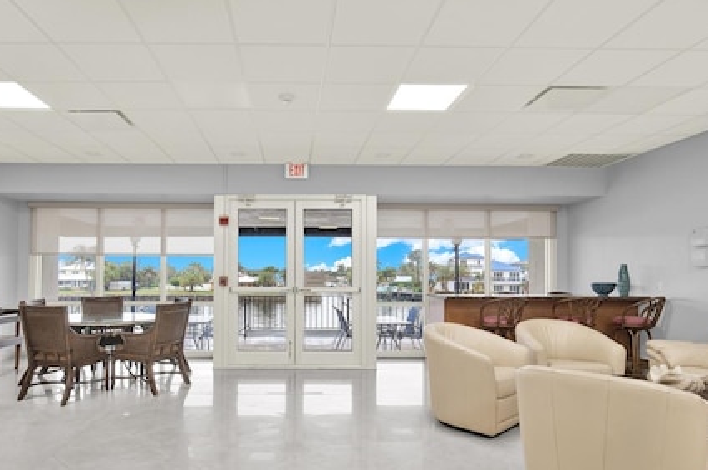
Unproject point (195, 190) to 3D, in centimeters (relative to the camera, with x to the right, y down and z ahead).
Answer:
(-232, -64, 638)

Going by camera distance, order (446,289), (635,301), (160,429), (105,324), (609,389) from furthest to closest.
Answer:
(446,289), (635,301), (105,324), (160,429), (609,389)

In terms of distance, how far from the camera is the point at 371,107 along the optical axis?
4.44 m

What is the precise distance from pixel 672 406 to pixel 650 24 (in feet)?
7.82

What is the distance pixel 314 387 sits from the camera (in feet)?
17.5

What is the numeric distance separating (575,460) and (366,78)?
2.98m

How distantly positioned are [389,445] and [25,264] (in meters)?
6.55

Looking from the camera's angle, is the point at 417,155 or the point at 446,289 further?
the point at 446,289

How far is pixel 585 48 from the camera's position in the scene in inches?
139

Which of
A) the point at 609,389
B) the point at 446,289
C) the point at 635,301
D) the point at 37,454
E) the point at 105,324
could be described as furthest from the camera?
the point at 446,289

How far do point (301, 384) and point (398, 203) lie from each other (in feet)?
11.3

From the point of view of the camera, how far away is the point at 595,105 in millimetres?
4661

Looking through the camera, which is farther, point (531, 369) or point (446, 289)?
point (446, 289)

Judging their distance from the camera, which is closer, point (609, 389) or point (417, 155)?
point (609, 389)

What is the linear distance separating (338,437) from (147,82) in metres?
3.34

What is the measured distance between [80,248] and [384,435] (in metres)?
5.91

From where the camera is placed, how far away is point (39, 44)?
299 centimetres

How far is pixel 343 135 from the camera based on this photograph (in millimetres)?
5277

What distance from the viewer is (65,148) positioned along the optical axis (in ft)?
17.5

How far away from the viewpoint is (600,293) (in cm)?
647

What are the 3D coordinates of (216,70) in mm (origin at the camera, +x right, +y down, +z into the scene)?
(-1086, -1272, 3531)

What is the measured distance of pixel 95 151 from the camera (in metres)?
5.55

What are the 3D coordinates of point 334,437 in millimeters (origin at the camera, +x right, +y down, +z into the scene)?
(-172, 1691, 3669)
